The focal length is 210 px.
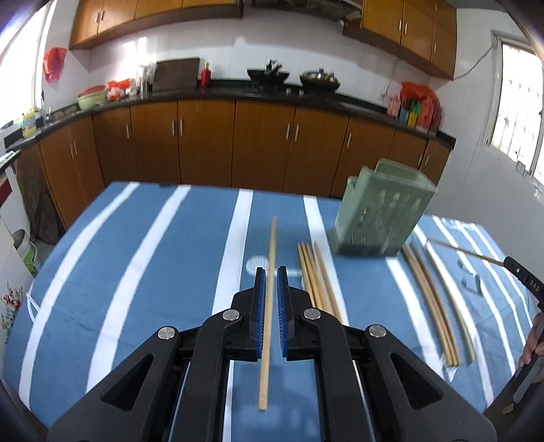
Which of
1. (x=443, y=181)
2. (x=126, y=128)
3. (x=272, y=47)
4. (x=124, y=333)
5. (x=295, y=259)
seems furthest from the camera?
(x=443, y=181)

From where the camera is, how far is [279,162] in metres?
1.42

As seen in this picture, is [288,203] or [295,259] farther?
[288,203]

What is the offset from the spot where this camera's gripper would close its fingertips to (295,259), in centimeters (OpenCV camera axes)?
(3.6, 2.1, 16.5)

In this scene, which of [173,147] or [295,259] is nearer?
[295,259]

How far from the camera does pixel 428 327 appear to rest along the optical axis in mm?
208

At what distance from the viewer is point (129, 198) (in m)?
0.36

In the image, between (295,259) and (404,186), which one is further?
(295,259)

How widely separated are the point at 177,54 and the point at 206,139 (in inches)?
39.10

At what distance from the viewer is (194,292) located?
23.0cm

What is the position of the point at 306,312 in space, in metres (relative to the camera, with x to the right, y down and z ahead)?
(0.014, 0.037, 0.077)

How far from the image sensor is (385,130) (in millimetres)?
1286

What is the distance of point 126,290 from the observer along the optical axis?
0.21 m

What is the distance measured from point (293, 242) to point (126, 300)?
0.835 ft

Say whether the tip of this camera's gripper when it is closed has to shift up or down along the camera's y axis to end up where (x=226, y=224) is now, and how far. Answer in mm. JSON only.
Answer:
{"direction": "up", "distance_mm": 28}

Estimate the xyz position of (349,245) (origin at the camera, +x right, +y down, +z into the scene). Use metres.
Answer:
(0.119, 0.039, 0.304)

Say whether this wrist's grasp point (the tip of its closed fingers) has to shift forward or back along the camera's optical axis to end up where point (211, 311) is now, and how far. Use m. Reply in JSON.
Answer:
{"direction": "forward", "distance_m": 0.083}

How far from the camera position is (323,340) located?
6.2 centimetres

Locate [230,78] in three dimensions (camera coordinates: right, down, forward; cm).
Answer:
(-34.7, -121.7, 147.4)

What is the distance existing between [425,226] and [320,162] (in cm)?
109.9

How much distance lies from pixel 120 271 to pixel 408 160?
190.3cm

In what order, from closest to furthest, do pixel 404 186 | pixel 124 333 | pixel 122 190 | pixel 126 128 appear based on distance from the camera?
1. pixel 124 333
2. pixel 404 186
3. pixel 122 190
4. pixel 126 128

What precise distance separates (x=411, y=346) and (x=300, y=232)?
25.0 cm

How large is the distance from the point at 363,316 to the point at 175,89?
6.363 feet

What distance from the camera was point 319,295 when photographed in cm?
24.7

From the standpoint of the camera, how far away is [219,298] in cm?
22.9

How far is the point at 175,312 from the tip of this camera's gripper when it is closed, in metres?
0.15
